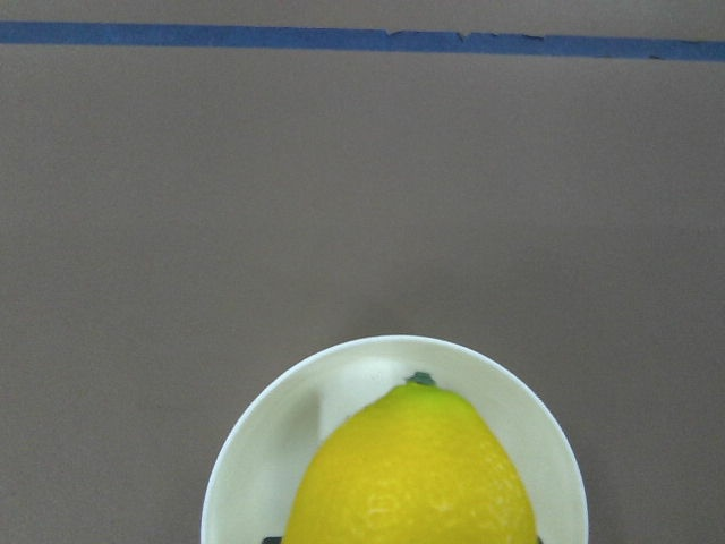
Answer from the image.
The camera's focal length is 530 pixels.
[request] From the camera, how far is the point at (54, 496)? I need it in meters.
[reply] 0.202 meters
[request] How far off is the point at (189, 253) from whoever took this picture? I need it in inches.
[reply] 8.4 inches
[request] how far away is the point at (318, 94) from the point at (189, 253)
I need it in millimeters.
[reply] 86 millimeters
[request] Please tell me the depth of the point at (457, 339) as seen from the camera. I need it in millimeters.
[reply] 214 millimeters
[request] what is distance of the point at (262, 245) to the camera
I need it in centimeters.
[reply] 21.6 centimeters
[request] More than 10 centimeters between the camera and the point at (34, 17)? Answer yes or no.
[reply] yes
